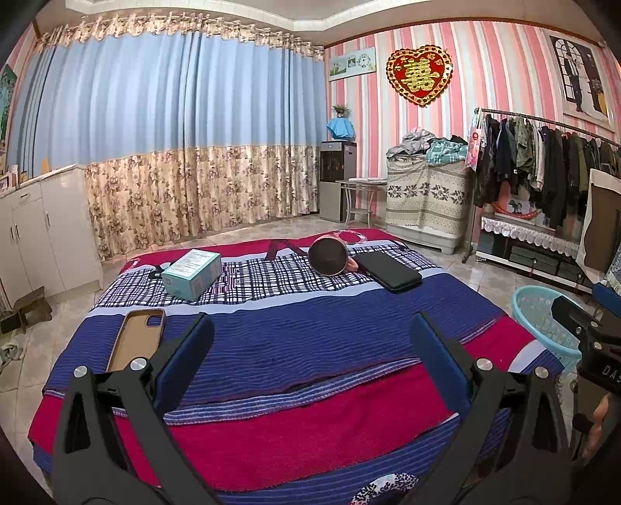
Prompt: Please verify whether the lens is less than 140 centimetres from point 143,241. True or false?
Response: False.

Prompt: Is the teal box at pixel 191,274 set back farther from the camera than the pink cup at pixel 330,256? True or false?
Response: False.

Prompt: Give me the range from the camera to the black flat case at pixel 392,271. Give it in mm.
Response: 446 millimetres.

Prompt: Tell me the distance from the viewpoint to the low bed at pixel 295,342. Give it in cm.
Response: 29.4 centimetres.

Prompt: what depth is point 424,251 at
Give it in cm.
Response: 197.2 centimetres.

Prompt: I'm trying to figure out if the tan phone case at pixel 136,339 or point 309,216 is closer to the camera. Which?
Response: The tan phone case at pixel 136,339.

